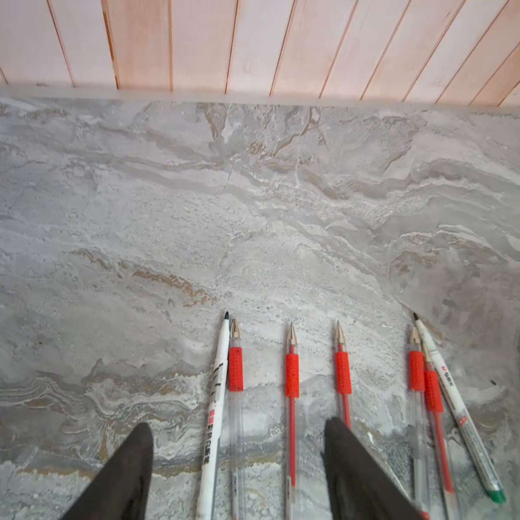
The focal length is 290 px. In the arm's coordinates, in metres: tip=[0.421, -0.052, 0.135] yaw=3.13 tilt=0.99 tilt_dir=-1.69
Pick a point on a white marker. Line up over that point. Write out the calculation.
White marker: pixel (221, 360)
Spot straight below the gripper: (211, 435)
Gap right in the image ≈ 0.005 m
Gap up in the image ≈ 0.046 m
Image right, in the arm's axes = (cos(yaw), sin(yaw)) = (cos(3.13), sin(3.13)) = (-1.000, 0.012)
Image up, in the arm's axes = (-sin(yaw), cos(yaw)) = (-0.012, -1.000)
Move = gap right * image right + gap up * image up = 0.005 * (-1.000, 0.012) + 0.046 * (-0.012, -1.000) = (-0.006, -0.046) m
Target = tip + move = (0.421, -0.052) + (-0.006, -0.046) = (0.415, -0.098) m
Length of the move = sqrt((-0.006)^2 + (-0.046)^2) = 0.046 m
Lined up before the move (within 0.02 m)? 0.046 >= 0.02, so no
